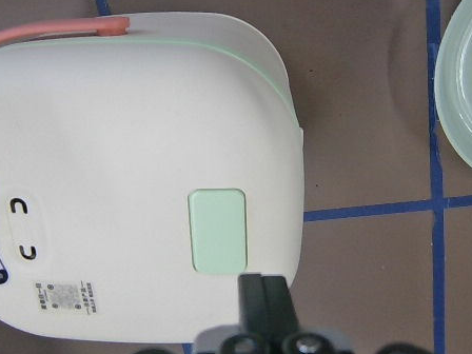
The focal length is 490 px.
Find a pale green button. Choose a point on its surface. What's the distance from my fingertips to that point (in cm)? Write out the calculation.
Where the fingertips would meet: at (262, 308), depth ~ 16.0 cm
Pale green button: at (217, 212), depth ~ 22.0 cm
Forward = object depth - fingertip depth = 22.0 - 16.0 = 6.0 cm
Right of the fingertips ~ -1.6 cm
Down from the fingertips ~ -2.1 cm
Straight-line distance = sqrt(forward**2 + right**2 + down**2) = sqrt(6.0**2 + (-1.6)**2 + (-2.1)**2) = 6.6 cm
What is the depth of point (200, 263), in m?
0.230
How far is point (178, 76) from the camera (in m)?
0.209
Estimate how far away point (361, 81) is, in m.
0.379
